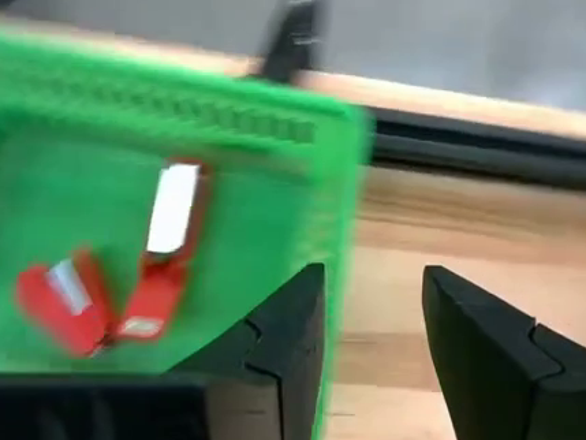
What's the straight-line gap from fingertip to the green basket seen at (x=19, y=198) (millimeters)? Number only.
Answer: 152
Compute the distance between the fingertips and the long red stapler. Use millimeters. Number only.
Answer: 91
